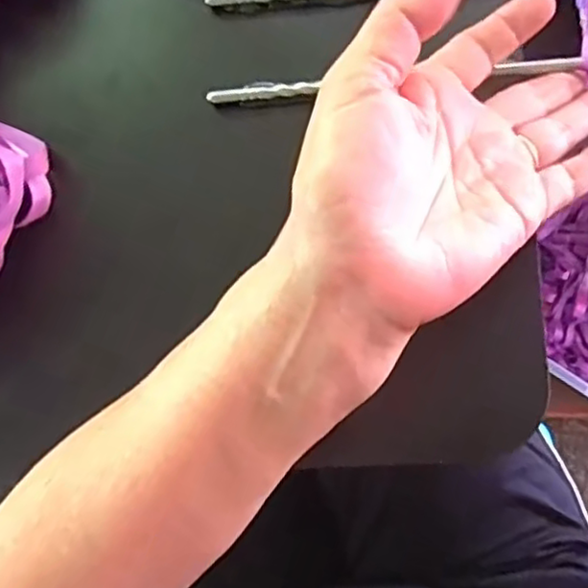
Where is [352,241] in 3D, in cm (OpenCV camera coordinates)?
(1.9, -1.6, 21.2)

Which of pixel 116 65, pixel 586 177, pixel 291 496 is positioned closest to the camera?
pixel 586 177

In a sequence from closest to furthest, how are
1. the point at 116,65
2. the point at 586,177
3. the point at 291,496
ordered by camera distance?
1. the point at 586,177
2. the point at 116,65
3. the point at 291,496

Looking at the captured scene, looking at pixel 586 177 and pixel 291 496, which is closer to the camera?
pixel 586 177

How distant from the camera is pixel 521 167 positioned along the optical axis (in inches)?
9.65

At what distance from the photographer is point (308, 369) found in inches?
9.02

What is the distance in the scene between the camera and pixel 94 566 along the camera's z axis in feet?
0.830

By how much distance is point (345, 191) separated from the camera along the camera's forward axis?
0.211 metres

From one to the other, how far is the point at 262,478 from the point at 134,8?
0.242m

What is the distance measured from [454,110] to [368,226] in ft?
0.223

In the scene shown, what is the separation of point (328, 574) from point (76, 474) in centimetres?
26.2

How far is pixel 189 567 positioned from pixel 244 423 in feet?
0.223

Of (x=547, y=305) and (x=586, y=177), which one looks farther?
(x=547, y=305)

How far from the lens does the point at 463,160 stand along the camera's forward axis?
24.3 cm

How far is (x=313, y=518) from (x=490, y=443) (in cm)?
23.8

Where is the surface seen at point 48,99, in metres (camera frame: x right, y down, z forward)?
(-0.117, -0.095, 0.362)

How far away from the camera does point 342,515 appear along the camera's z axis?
47.0 centimetres

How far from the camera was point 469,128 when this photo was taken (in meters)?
0.248

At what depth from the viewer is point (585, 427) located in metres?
0.939

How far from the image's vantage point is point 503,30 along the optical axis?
269 millimetres

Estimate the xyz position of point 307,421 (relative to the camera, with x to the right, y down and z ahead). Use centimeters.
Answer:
(0.6, 4.4, 23.6)

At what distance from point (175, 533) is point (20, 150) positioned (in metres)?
0.197

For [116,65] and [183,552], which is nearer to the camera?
[183,552]
